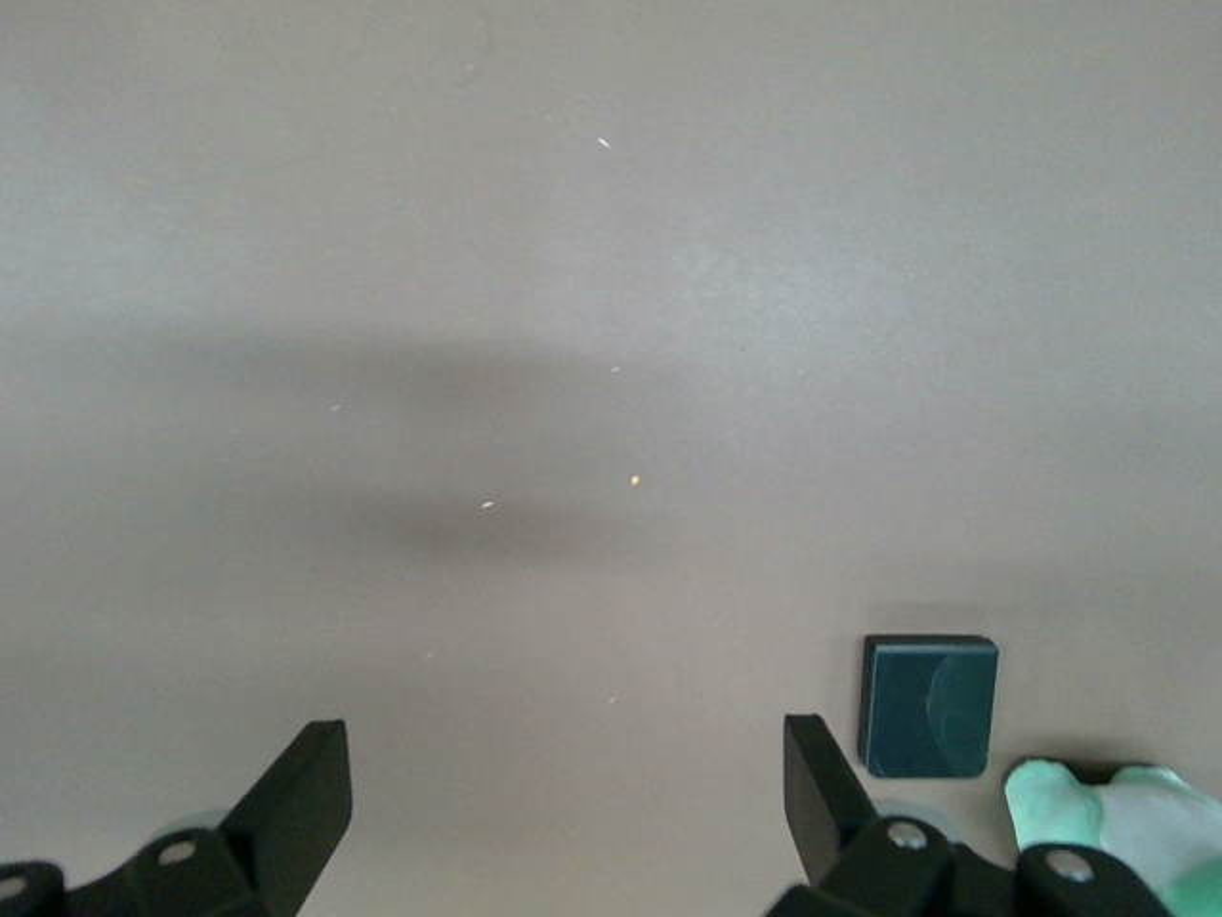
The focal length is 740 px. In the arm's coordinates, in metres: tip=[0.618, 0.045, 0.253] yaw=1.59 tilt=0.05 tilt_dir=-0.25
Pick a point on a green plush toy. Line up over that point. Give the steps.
Green plush toy: at (1159, 826)
Going straight down, the gripper lands at: (596, 499)
Error right in the picture: about 0.275 m
Error up in the picture: about -0.151 m
Picture right, in the arm's axes = (cos(yaw), sin(yaw)) = (cos(1.59), sin(1.59)) = (-0.019, 1.000)
Picture up, in the arm's axes = (-sin(yaw), cos(yaw)) = (-1.000, -0.019)
Move = error right * picture right + error up * picture up = 0.275 * (-0.019, 1.000) + (-0.151) * (-1.000, -0.019) = (0.146, 0.278) m
Goal = tip + move = (0.618, 0.045) + (0.146, 0.278) = (0.764, 0.323) m
Length of the move = sqrt(0.146^2 + 0.278^2) = 0.314 m
Lined up before moving (within 0.02 m)? 0.314 >= 0.02, so no
